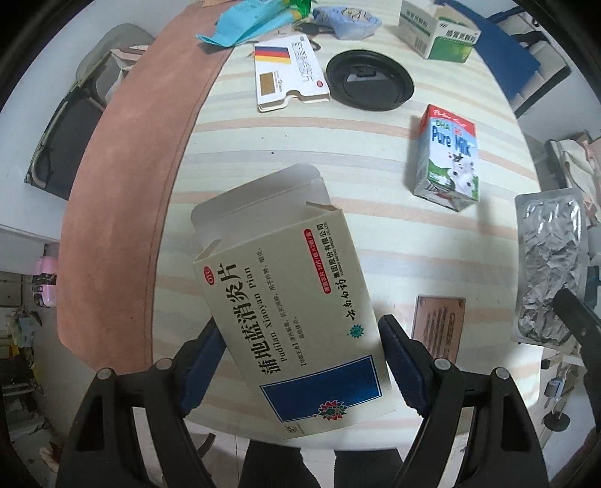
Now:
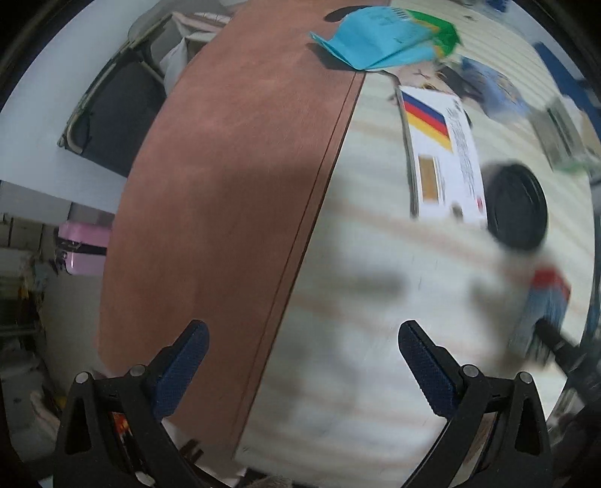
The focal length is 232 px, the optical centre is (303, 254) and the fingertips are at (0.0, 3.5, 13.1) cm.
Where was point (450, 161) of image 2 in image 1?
[289, 68]
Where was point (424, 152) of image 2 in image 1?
[265, 71]
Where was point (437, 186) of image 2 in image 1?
[274, 84]
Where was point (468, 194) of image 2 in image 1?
[306, 81]
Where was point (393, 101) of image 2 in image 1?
[251, 55]
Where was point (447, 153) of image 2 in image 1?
[286, 65]
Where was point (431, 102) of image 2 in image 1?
[278, 44]
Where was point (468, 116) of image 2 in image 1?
[315, 43]
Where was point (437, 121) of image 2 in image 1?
[281, 52]
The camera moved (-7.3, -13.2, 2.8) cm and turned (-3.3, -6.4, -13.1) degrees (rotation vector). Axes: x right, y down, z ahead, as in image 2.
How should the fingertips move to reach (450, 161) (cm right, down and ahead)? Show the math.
Match in image 1: (289, 68)
Lens distortion: too large to triangulate
Estimated depth ≈ 15.6 cm
Right of the camera ≈ 12.5 cm
Down from the camera ≈ -8.0 cm
From the fingertips = (right, down, depth) − fingertips = (12.5, -8.0, 15.6) − (0.0, 3.5, 13.1) = (12.5, -11.5, 2.5) cm
Between the fingers? no
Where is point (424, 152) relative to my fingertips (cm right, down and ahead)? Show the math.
Match in image 1: (265, 71)
Lens distortion: too large to triangulate
Estimated depth ≈ 16.0 cm
Right of the camera ≈ 10.1 cm
Down from the camera ≈ -8.5 cm
From the fingertips = (right, down, depth) − fingertips = (10.1, -8.5, 16.0) − (0.0, 3.5, 13.1) = (10.1, -12.0, 2.9) cm
Between the fingers? no
